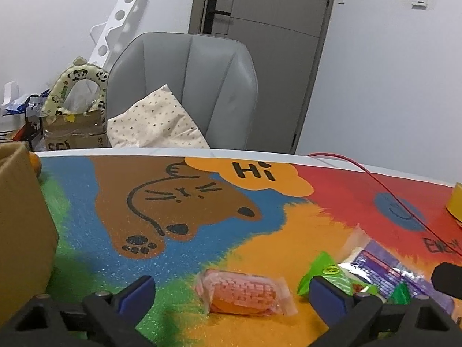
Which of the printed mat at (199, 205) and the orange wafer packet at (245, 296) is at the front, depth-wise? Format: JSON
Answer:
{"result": "orange wafer packet"}
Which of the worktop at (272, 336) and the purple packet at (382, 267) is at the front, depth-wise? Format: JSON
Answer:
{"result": "worktop"}
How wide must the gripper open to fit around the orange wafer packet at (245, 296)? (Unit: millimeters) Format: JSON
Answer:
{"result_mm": 29}
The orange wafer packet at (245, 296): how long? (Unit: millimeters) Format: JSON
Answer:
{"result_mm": 71}
